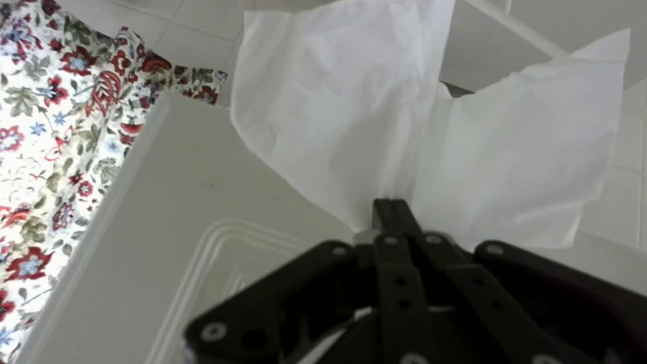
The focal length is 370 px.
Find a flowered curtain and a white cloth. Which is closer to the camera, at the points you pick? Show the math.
Flowered curtain: at (76, 127), depth ≈ 49.6 cm
White cloth: at (343, 91), depth ≈ 16.5 cm
Compare the depths: 16.5 < 49.6
Answer: white cloth
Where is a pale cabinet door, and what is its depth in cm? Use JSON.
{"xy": [176, 197], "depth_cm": 19.8}
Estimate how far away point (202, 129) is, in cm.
21.2
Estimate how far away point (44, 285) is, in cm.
44.8
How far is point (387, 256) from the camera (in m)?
0.12
